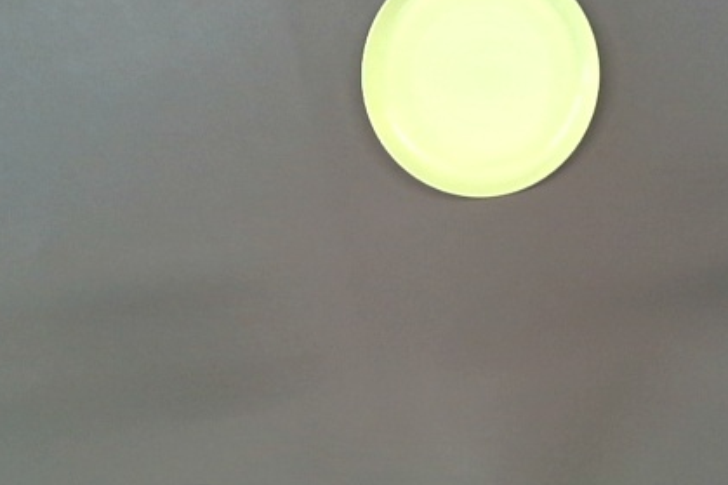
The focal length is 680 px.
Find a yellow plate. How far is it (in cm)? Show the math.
Pixel: (480, 73)
Edges: (362, 74), (600, 74)
Apparent size = 600 − 362 = 238 px
True size ≈ 18.6 cm
Distance = focal length × true size / apparent size = 680 × 18.6 / 238 = 53.1 cm
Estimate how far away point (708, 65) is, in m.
0.526
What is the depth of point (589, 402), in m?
0.625
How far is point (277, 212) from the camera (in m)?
0.581
